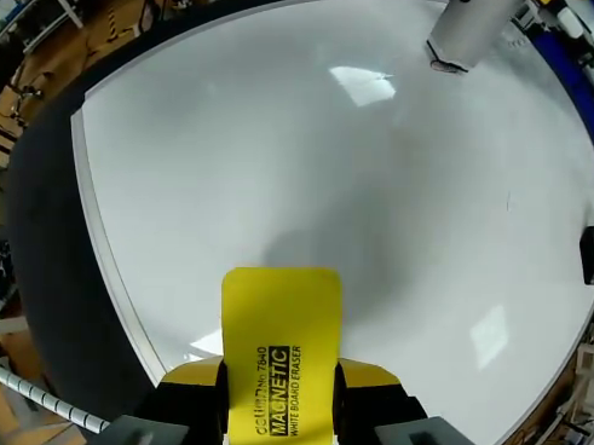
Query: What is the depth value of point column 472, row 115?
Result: Around 20 centimeters
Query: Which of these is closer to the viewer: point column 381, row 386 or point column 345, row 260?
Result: Point column 381, row 386
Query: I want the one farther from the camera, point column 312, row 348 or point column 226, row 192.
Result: Point column 226, row 192
